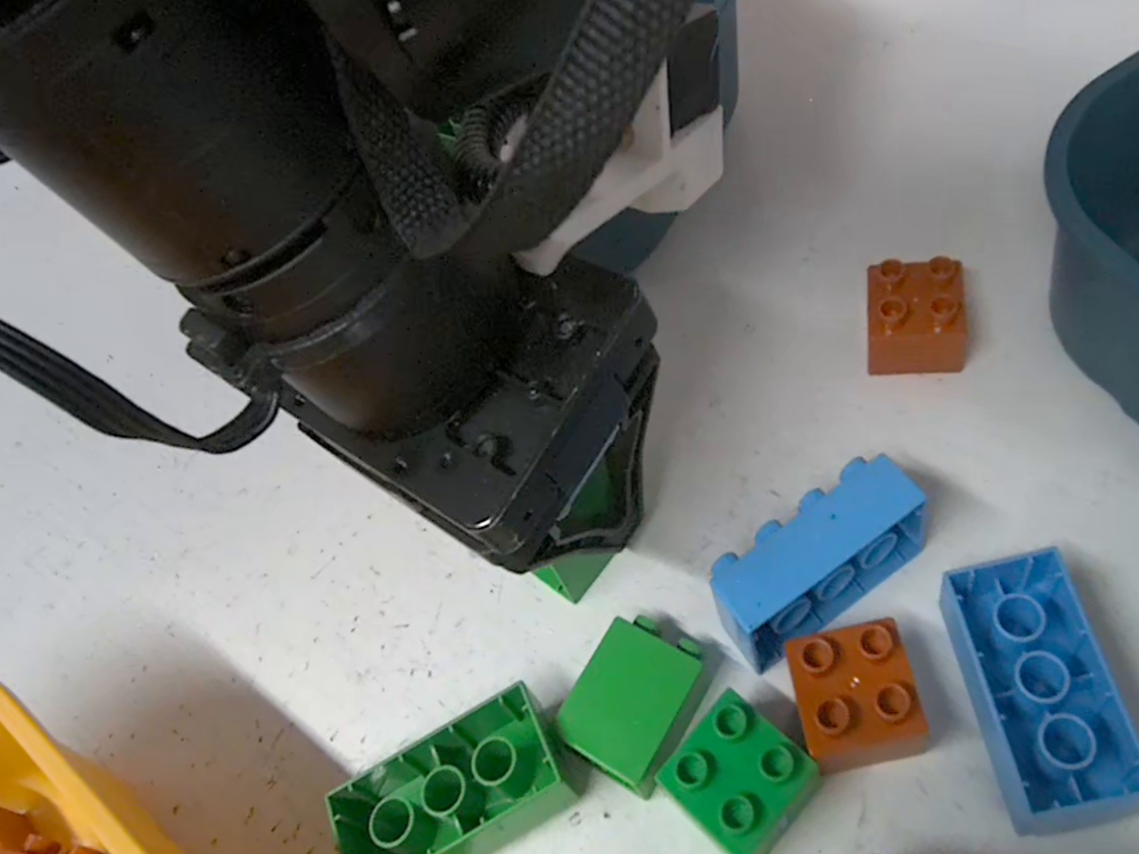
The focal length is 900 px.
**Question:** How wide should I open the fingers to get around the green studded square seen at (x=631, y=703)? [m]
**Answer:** Edge to edge, the green studded square seen at (x=631, y=703) spans 0.034 meters.

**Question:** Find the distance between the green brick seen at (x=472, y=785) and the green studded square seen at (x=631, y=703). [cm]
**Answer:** The distance separating the green brick seen at (x=472, y=785) and the green studded square seen at (x=631, y=703) is roughly 5.0 centimeters.

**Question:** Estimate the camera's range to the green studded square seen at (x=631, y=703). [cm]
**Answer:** From the lens, the green studded square seen at (x=631, y=703) is about 25.8 centimeters away.

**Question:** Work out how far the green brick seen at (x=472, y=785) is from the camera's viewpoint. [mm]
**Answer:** The range from the camera to the green brick seen at (x=472, y=785) is 253 millimeters.

